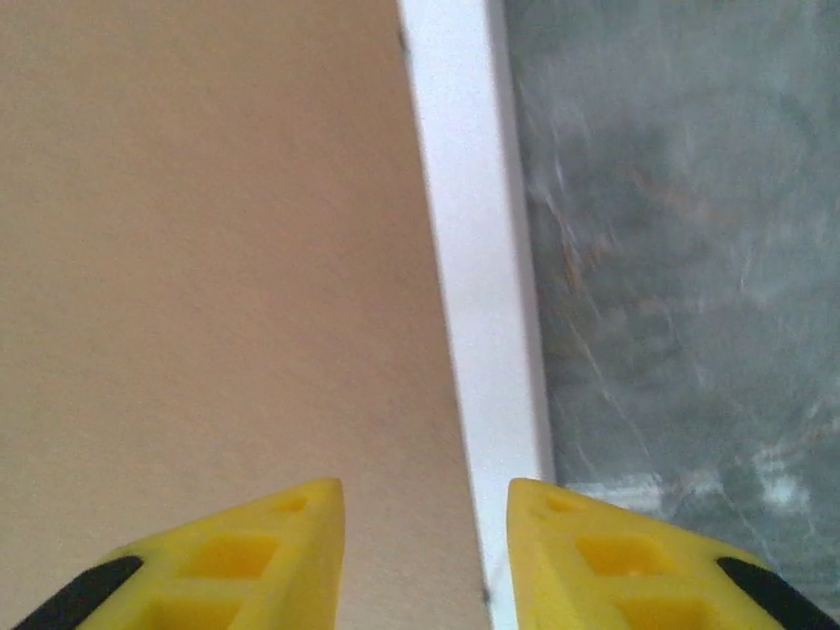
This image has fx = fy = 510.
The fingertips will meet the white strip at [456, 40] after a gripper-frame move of 7 millimetres right, 77 millimetres up and 72 millimetres forward.
